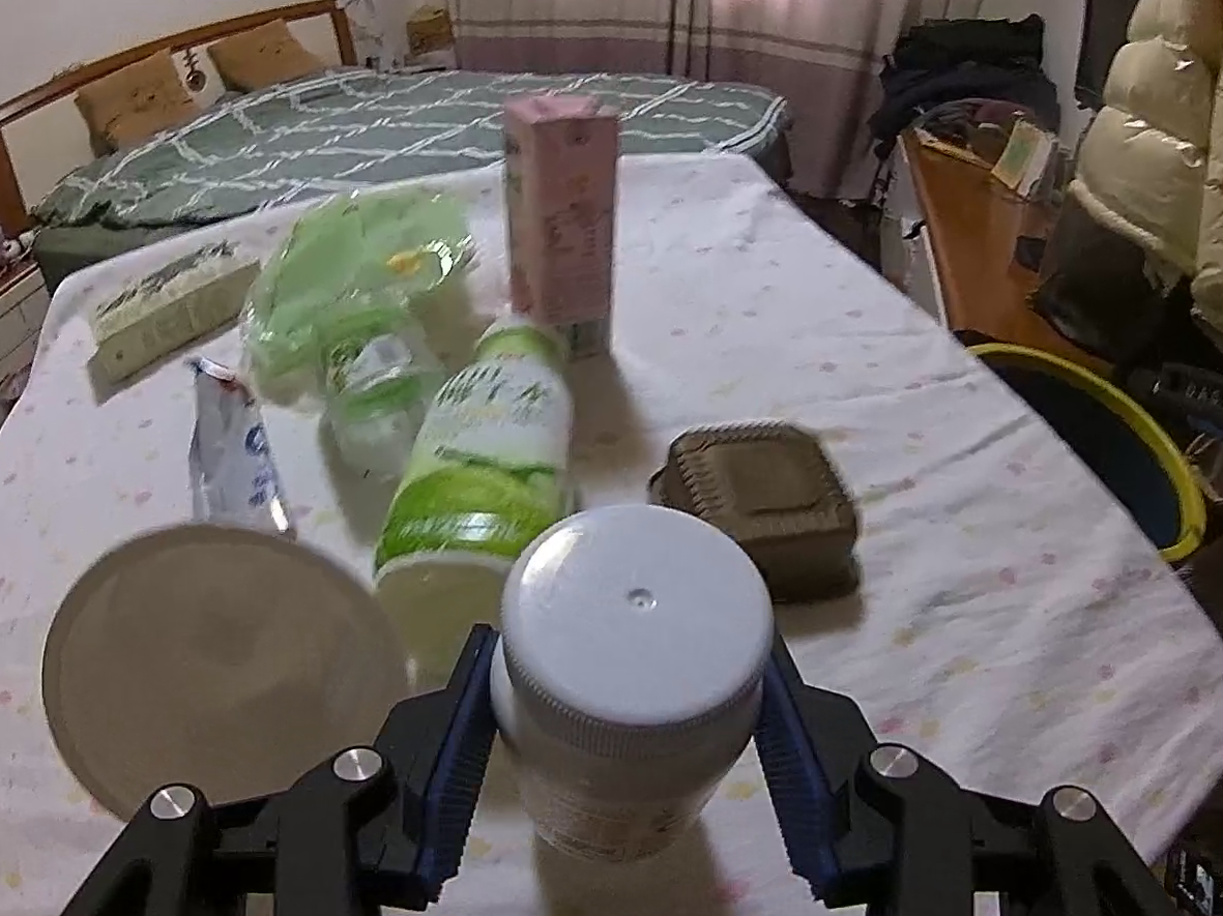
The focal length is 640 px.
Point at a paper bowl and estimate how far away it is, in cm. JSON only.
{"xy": [223, 667], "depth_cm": 12.1}
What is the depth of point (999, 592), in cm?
21.5
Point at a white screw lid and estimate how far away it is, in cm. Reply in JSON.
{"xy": [637, 625], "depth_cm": 8.8}
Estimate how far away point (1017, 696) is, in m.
0.18
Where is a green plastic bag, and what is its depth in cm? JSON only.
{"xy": [352, 263], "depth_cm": 30.1}
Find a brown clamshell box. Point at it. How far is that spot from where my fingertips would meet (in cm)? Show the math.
Where the fingertips would meet: at (612, 653), depth ≈ 13.1 cm
Brown clamshell box: at (761, 491), depth ≈ 20.9 cm
Ahead = object depth - fingertip depth = 20.9 - 13.1 = 7.8 cm
Right of the fingertips ≈ 5.0 cm
Down from the fingertips ≈ -3.4 cm
Distance = sqrt(ahead^2 + right^2 + down^2) = sqrt(7.8^2 + 5.0^2 + (-3.4)^2) = 9.9 cm
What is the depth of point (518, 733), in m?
0.09
